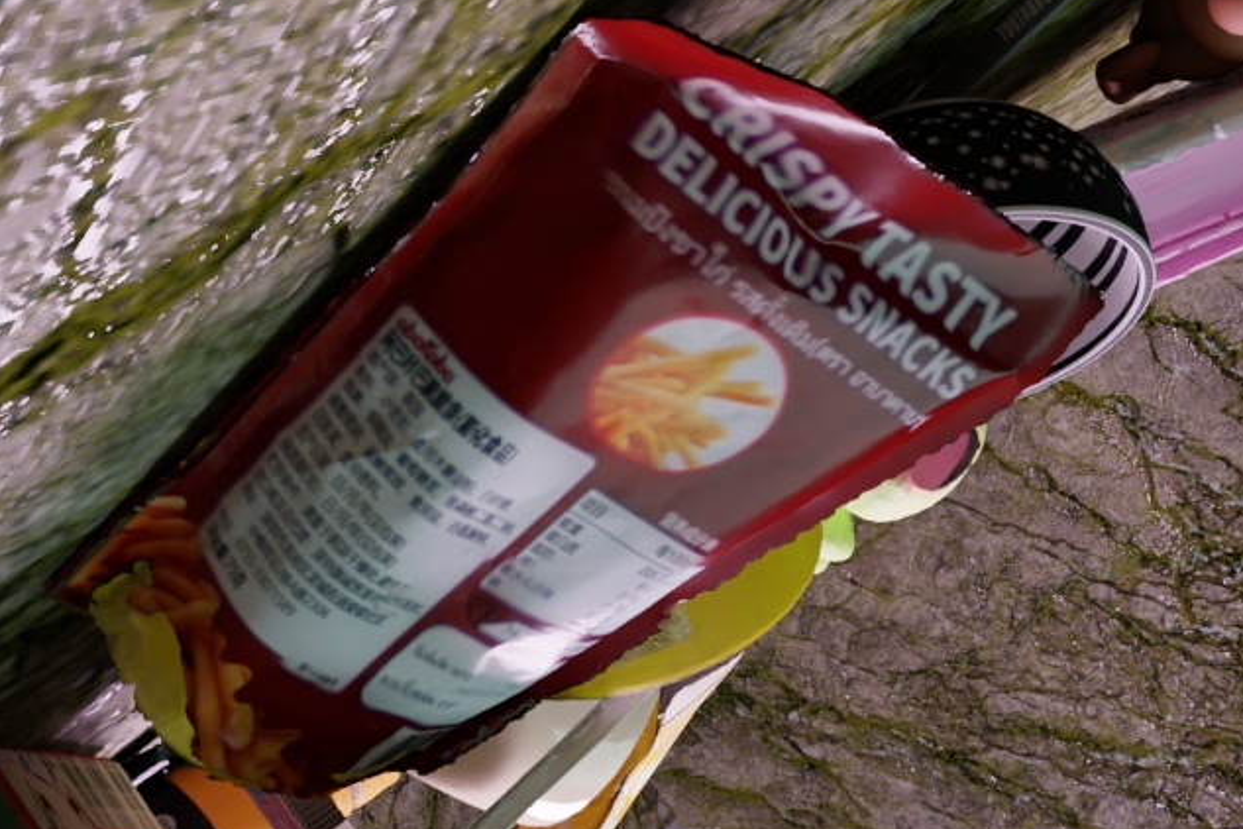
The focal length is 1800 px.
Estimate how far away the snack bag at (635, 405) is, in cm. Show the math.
Edge pixels: (855, 111), (228, 779)
Physical span ≈ 19.5 cm
Span in pixels = sqrt((855 - 228)^2 + (779 - 111)^2) = 916 px
Depth = focal length * physical span / span in pixels = 1800 * 19.5 / 916 = 38.3 cm
